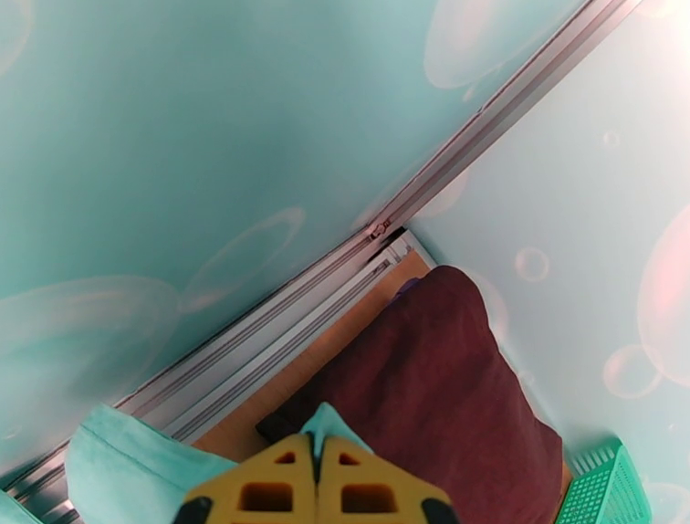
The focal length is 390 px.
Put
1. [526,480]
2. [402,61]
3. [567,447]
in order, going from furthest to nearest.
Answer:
[567,447] > [526,480] > [402,61]

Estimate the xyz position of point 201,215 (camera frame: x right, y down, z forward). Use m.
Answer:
(-0.055, -0.018, 0.140)

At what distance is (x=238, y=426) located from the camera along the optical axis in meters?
0.299

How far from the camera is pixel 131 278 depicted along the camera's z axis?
136 mm

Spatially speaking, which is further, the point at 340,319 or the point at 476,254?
the point at 476,254

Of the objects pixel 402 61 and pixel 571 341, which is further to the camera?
pixel 571 341

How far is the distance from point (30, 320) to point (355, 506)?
11.6 centimetres

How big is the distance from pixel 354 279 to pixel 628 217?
340 millimetres

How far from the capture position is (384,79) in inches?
5.96

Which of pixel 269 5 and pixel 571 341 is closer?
pixel 269 5

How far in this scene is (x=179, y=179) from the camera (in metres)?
0.108

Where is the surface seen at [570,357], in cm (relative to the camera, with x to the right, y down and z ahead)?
(32.3, 13.3, 45.9)

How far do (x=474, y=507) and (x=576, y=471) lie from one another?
34.4cm

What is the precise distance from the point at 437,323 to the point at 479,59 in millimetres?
247

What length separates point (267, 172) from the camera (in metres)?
0.152

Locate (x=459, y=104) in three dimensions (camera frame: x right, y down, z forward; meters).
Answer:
(0.095, -0.128, 0.285)

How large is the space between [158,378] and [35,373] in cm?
21.9

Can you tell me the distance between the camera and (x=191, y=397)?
1.068ft

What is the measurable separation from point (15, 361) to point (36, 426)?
0.121m

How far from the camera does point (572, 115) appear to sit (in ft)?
1.079

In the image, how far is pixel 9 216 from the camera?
5.9cm

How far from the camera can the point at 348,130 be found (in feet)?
0.569

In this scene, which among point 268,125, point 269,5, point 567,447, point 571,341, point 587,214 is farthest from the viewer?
point 567,447
